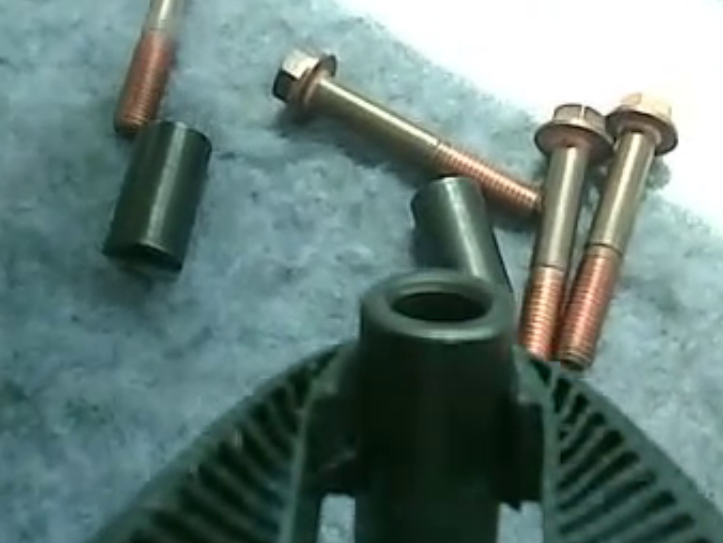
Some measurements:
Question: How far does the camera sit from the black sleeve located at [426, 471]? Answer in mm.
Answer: The black sleeve located at [426, 471] sits about 116 mm away.

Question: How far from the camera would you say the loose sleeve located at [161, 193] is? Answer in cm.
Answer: Around 23.0 cm.

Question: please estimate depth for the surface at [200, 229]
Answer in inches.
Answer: Approximately 9.5 in.

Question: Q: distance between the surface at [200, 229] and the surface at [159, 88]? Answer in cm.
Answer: roughly 4.2 cm

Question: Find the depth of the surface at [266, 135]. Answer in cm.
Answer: 25.4 cm from the camera.

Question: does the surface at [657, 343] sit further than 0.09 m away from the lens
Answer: Yes

